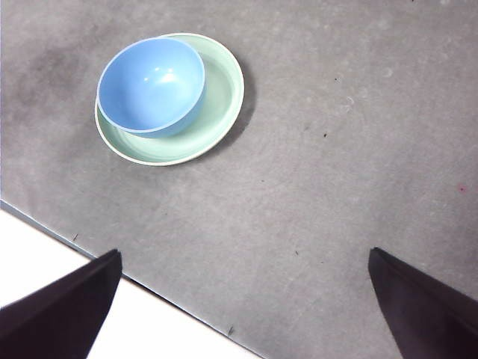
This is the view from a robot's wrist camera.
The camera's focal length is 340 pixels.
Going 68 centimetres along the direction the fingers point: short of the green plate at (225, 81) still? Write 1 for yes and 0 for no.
0
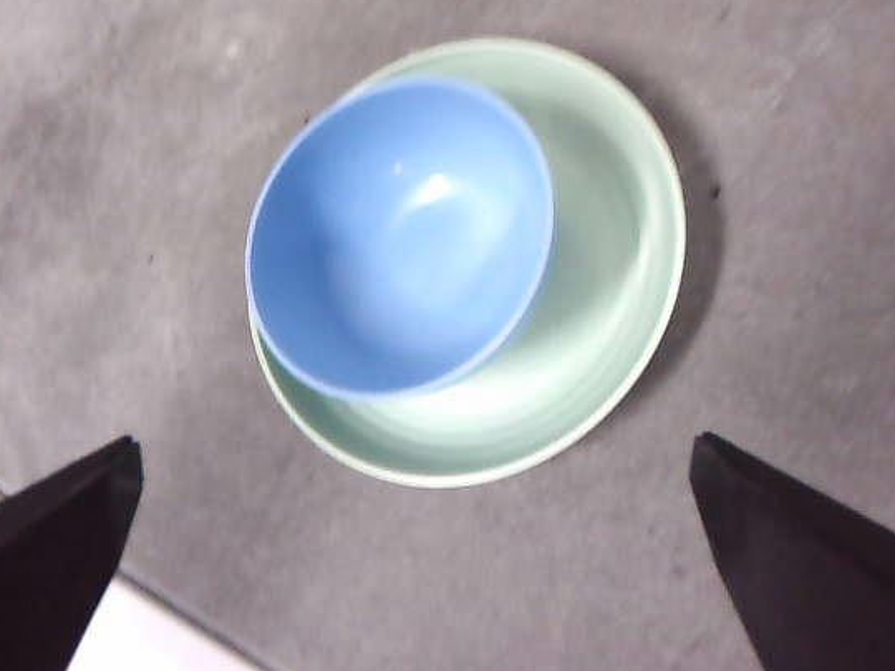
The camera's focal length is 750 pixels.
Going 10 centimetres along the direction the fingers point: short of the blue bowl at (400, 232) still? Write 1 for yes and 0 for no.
1
